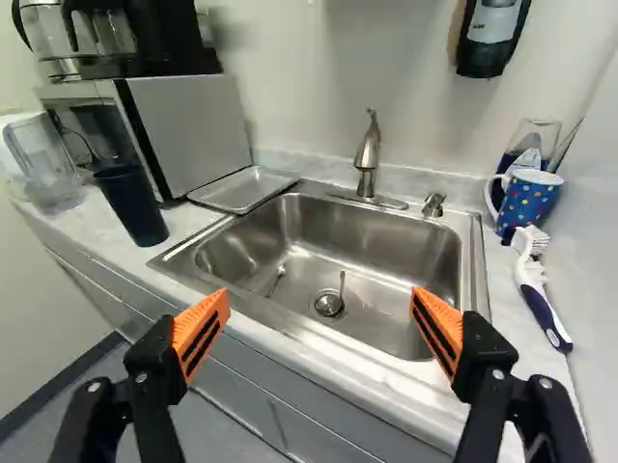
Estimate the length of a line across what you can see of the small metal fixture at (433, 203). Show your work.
Real size ≈ 6.2 cm
Endpoints: (431, 216), (435, 192)
Size in the image = √((435 - 431)² + (216 - 192)²) = 24 px
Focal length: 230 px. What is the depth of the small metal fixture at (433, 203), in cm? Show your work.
Distance = focal length × real size / size in the image = 230 × 6.2 / 24 = 59.4 cm
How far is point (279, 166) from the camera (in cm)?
87.0
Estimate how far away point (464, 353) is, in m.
0.113
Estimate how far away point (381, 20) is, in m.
0.543
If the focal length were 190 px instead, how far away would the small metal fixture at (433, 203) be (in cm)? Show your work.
Distance = focal length × real size / size in the image = 190 × 6.2 / 24 = 49.1 cm
